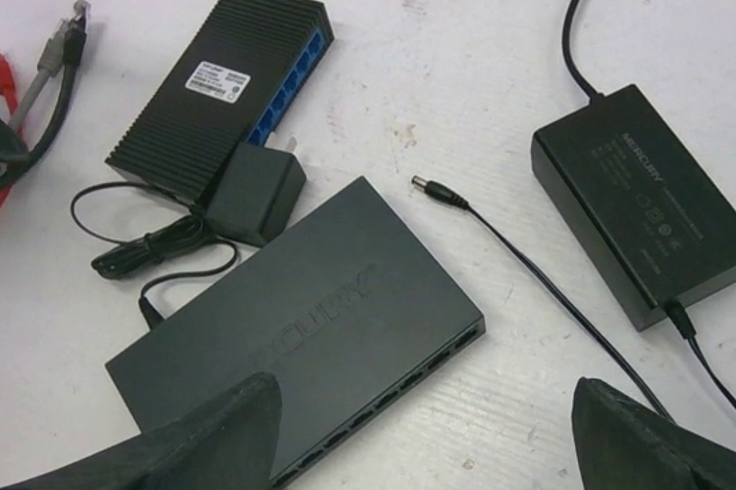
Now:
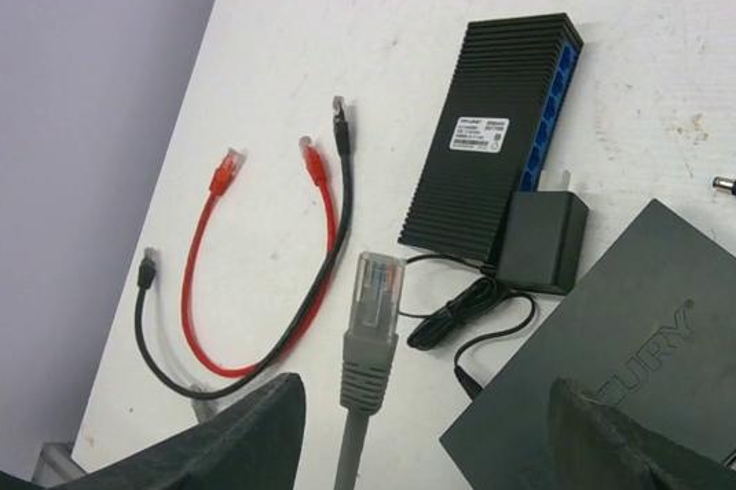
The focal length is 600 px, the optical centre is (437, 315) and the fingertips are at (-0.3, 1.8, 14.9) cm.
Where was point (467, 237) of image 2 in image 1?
[182, 172]
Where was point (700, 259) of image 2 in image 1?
[389, 234]
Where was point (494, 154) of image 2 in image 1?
[229, 104]
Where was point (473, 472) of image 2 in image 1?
[137, 401]
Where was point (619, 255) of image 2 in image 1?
[321, 218]
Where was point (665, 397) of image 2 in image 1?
[337, 342]
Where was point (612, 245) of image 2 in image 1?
[317, 208]
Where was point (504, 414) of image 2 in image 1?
[182, 346]
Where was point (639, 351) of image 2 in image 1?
[322, 301]
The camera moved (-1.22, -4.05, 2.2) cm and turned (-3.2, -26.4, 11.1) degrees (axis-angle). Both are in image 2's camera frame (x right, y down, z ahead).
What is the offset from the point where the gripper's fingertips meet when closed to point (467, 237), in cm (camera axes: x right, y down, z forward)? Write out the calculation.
Match in image 1: (182, 172)
Lens distortion: small
Without the rotation = (182, 172) rotated by (3.2, 26.4, -11.1) degrees = (446, 172)
Disparity in y = 172 − 237 = -65 px
Pixels from centre = 172 − 315 = -143 px
Depth = (focal length × move down − pixels from centre × move ahead) / disparity = (600 × (-4.05) − (-143) × 2.2) / (-65) = (-2430 − (-314.6)) / (-65) = -2115.4 / (-65) = 32.5 cm
Right of the camera = (x − centre x) × depth / focal length = (467 − 437) × 32.5 / 600 = 1.6 cm
Down from the camera = (y − centre y) × depth / focal length = (237 − 315) × 32.5 / 600 = -4.2 cm
Offset = (right, down, depth) − fingertips = (1.6, -4.2, 32.5) − (-0.3, 1.8, 14.9) = (1.9, -6.0, 17.6) cm
Would the fingertips close on that exact spot? no
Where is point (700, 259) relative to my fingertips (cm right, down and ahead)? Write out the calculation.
Match in image 1: (389, 234)
Lens distortion: small
Without the rotation = (389, 234) rotated by (3.2, 26.4, -11.1) degrees = (656, 176)
Disparity in y = 176 − 259 = -83 px
Pixels from centre = 176 − 315 = -139 px
Depth = (focal length × move down − pixels from centre × move ahead) / disparity = (600 × (-4.05) − (-139) × 2.2) / (-83) = (-2430 − (-305.8)) / (-83) = -2124.2 / (-83) = 25.6 cm
Right of the camera = (x − centre x) × depth / focal length = (700 − 437) × 25.6 / 600 = 11.2 cm
Down from the camera = (y − centre y) × depth / focal length = (259 − 315) × 25.6 / 600 = -2.4 cm
Offset = (right, down, depth) − fingertips = (11.2, -2.4, 25.6) − (-0.3, 1.8, 14.9) = (11.5, -4.2, 10.7) cm
Would the fingertips close on that exact spot? no
